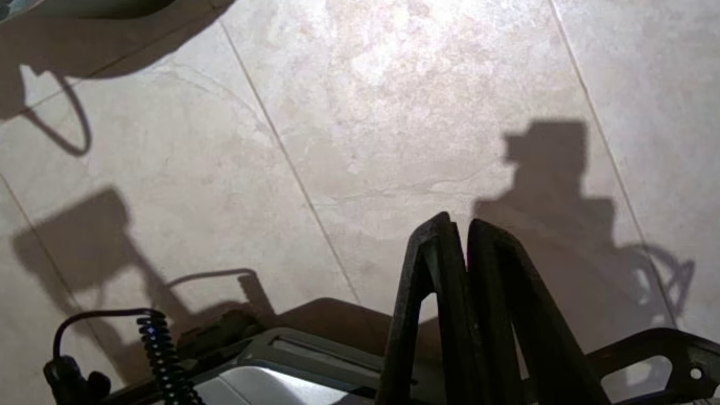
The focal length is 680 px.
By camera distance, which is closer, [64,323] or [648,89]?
[648,89]

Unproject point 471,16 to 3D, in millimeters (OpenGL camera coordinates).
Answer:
(111, 181, -676)

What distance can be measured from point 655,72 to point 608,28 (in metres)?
0.063

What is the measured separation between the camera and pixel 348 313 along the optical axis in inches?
29.61

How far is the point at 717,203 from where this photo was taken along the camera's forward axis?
66.5 cm

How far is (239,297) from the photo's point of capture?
0.769 m

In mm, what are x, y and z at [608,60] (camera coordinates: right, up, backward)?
(244, 139, -661)

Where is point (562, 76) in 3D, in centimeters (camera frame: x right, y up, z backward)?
(20.1, 12.4, -67.1)

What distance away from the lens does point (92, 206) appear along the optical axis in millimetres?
779

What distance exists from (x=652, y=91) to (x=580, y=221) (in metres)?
0.146

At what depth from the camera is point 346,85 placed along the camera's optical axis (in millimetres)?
709

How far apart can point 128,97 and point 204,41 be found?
4.10 inches

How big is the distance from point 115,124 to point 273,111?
0.174 meters

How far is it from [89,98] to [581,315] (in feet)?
1.887

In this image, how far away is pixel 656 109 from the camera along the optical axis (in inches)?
26.02

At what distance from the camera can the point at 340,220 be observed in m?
0.735

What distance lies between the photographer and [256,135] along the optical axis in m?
0.733

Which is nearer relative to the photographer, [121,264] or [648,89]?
[648,89]

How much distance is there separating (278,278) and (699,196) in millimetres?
455

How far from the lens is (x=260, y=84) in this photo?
723 mm
